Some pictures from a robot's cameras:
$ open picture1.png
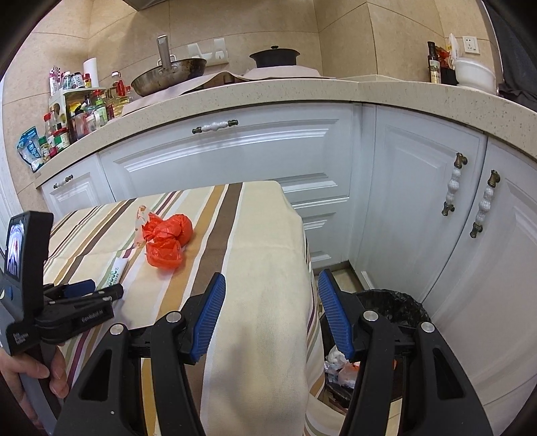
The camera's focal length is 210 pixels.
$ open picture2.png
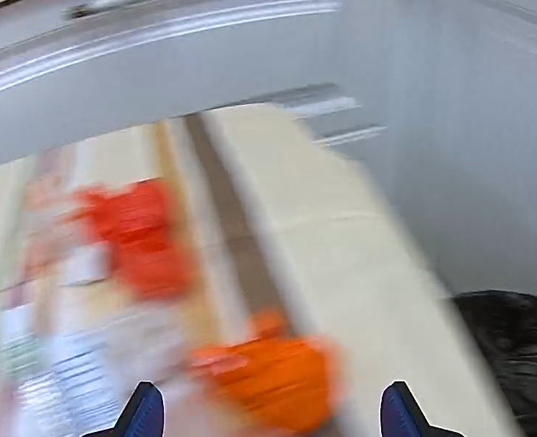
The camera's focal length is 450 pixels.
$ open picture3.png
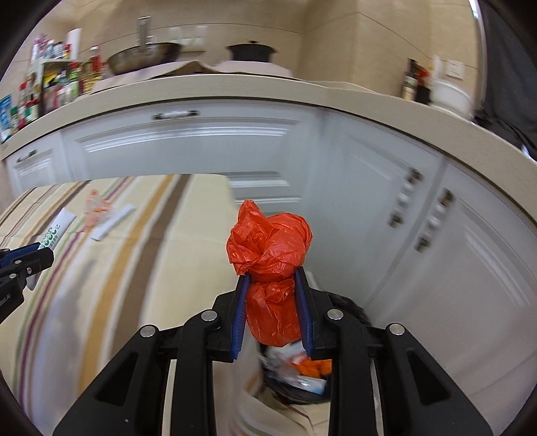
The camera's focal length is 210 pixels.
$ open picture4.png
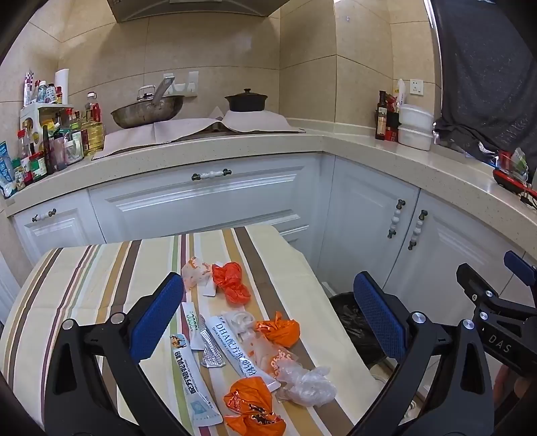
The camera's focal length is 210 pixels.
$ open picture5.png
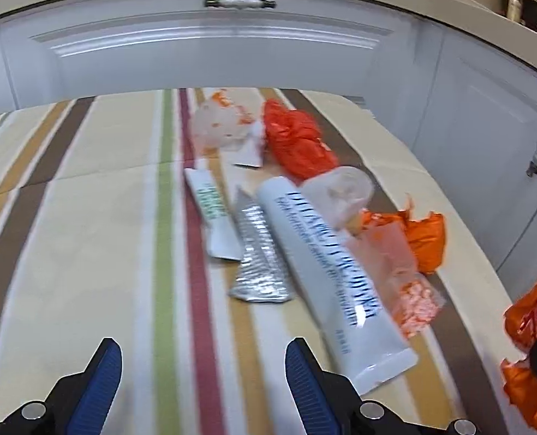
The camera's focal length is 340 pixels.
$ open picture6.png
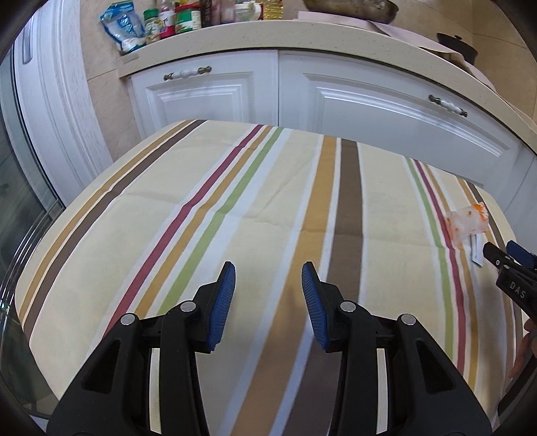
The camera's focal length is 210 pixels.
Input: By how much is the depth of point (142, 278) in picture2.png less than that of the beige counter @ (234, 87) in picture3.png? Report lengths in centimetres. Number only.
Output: 20
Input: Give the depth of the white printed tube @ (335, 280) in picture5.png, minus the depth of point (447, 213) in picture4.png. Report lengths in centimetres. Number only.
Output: -20
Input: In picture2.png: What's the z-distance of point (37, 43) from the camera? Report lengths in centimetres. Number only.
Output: 46
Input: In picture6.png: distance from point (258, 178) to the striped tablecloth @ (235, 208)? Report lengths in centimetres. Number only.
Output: 6
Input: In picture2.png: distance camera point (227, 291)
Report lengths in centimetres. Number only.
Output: 25
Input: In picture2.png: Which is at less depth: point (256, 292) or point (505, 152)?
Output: point (256, 292)
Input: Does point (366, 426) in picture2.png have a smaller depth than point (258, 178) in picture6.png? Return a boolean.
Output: True
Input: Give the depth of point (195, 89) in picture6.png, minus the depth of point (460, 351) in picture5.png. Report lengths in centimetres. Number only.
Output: 22
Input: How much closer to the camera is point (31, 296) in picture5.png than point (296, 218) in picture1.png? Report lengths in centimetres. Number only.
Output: 15
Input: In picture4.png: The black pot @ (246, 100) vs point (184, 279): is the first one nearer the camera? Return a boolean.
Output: False
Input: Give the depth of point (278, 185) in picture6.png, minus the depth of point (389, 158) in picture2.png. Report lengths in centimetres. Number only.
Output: -55
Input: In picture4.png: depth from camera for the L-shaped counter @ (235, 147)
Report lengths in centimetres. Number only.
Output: 57
